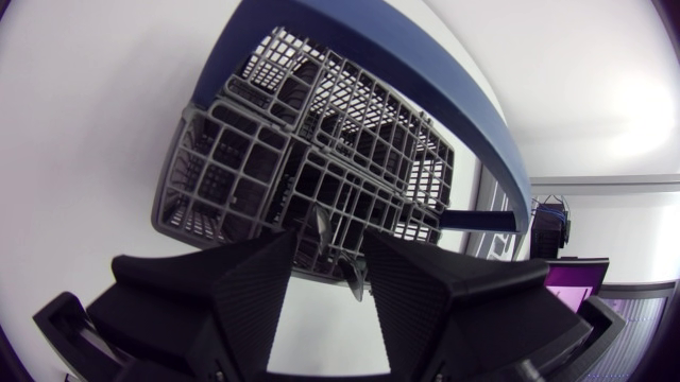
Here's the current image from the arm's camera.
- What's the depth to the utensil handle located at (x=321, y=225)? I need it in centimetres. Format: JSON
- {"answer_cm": 12.0}
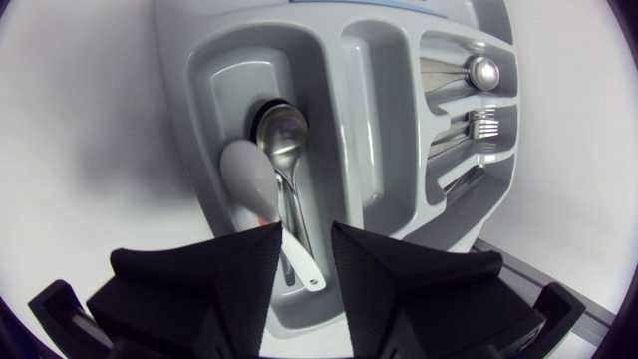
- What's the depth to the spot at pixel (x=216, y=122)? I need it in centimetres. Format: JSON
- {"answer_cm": 10.8}
